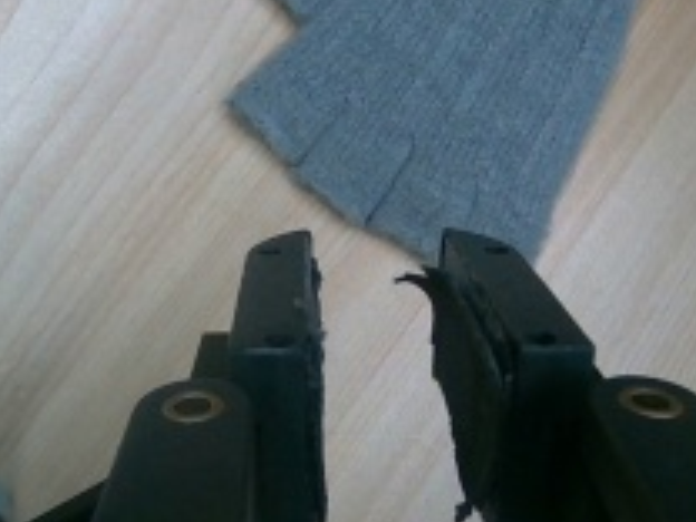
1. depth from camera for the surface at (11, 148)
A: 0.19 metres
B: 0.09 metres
A
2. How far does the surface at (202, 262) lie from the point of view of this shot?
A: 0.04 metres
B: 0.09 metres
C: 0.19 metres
C
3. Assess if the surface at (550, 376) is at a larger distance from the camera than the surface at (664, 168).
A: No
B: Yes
A
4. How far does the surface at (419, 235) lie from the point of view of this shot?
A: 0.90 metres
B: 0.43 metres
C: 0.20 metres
C
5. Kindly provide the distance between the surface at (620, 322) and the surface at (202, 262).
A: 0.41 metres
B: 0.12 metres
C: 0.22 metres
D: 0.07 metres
B
